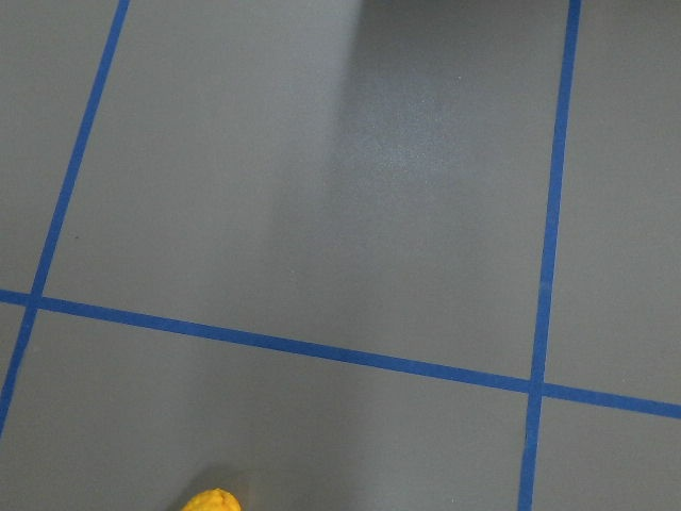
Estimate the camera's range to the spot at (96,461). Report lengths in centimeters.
37.3cm
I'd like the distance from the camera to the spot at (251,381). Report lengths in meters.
0.382m
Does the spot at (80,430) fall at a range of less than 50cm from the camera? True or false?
True
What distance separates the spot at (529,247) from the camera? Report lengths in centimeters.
39.7cm
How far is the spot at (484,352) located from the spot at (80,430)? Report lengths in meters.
0.318m
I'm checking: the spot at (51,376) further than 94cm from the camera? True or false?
False
